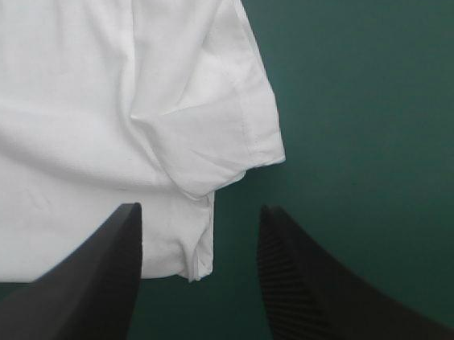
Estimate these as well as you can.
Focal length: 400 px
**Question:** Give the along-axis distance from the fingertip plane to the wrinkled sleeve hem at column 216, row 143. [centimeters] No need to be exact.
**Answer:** Around 12 centimeters

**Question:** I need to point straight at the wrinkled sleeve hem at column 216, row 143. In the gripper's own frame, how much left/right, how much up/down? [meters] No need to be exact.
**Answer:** 0.01 meters to the right, then 0.02 meters down

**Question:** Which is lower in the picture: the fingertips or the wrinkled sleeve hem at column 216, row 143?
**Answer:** The fingertips

